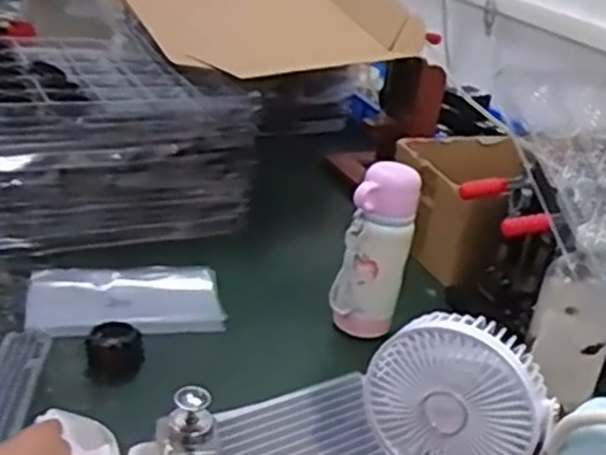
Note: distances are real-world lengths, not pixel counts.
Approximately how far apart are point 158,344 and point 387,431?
0.313m

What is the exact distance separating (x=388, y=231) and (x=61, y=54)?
65.0 cm

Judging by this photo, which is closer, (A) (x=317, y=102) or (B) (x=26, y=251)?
(B) (x=26, y=251)

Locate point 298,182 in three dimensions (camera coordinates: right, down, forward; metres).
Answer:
(-0.007, -0.081, 1.451)

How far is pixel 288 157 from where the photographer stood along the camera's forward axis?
149.3 cm

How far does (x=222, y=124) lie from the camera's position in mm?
1136

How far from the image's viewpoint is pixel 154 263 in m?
1.051

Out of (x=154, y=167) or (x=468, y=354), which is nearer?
(x=468, y=354)

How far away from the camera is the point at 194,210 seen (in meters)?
1.153

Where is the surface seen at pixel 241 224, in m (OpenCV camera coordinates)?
(-0.094, -0.004, 1.224)

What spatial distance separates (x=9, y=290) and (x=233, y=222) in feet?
1.124

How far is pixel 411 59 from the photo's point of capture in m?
1.350

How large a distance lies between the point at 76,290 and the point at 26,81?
0.343 m

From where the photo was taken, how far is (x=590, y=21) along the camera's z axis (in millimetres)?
1488

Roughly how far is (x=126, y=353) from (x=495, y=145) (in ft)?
2.367

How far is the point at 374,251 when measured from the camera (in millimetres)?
933

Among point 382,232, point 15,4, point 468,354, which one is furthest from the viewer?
point 15,4

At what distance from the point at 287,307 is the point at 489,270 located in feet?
1.038

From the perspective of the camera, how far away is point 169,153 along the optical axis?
3.673 feet

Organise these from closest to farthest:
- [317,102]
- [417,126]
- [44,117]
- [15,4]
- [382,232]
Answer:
[382,232]
[44,117]
[417,126]
[317,102]
[15,4]

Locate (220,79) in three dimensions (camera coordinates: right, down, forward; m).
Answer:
(-0.121, -0.217, 1.193)

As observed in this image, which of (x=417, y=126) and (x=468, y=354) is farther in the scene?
(x=417, y=126)

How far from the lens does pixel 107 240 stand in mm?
1119
